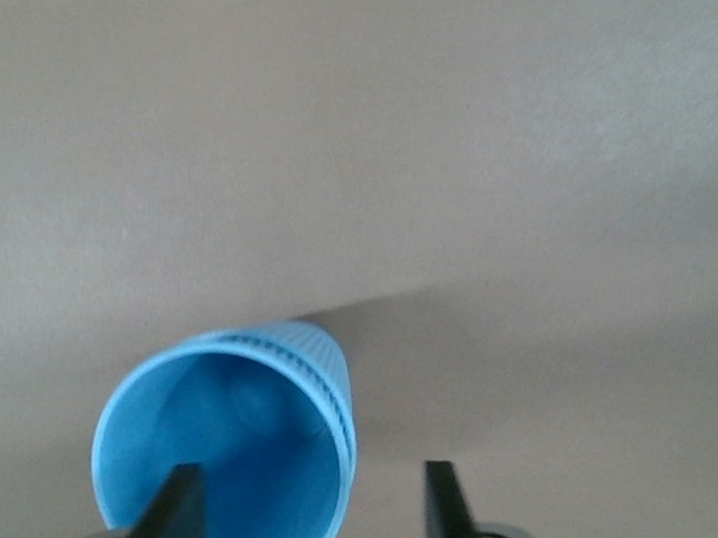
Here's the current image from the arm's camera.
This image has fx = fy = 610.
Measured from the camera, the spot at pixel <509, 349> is 30.1 cm away.
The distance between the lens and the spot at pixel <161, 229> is 30.9 cm.
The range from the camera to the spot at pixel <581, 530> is 30.7 cm.
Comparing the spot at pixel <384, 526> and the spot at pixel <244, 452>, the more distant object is the spot at pixel <384, 526>.
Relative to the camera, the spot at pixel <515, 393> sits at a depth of 30.3 cm.
